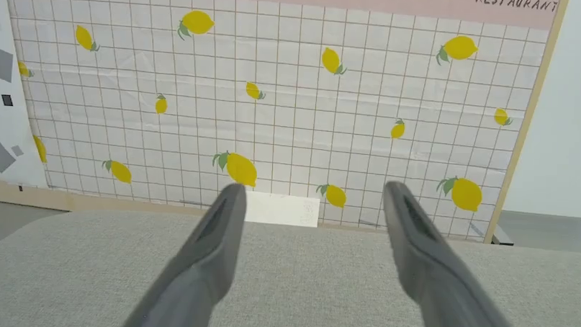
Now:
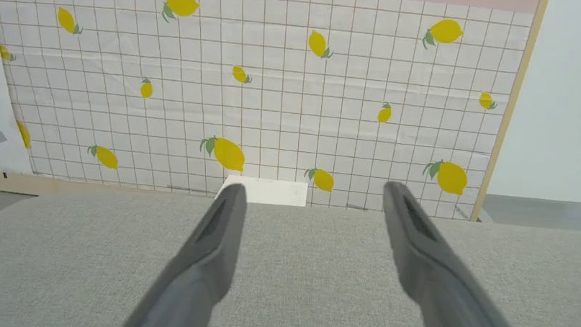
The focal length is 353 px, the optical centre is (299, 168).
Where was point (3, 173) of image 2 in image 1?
[19, 187]
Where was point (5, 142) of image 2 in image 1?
[21, 156]
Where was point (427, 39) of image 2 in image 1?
[441, 56]
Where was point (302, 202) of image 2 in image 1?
[314, 219]
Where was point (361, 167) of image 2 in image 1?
[374, 183]
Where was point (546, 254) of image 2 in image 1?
[569, 281]
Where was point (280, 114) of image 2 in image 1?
[293, 129]
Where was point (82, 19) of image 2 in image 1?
[99, 37]
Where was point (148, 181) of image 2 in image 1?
[161, 196]
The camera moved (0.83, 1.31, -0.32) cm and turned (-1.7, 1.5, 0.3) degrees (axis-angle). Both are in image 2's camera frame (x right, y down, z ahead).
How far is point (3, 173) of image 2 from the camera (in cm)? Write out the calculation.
Same point in image 1: (19, 187)
Lens distortion: too large to triangulate
Depth by eye ≈ 98.9 cm
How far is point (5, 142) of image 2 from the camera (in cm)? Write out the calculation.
Same point in image 1: (21, 156)
Lens distortion: too large to triangulate
Depth by eye ≈ 94.1 cm
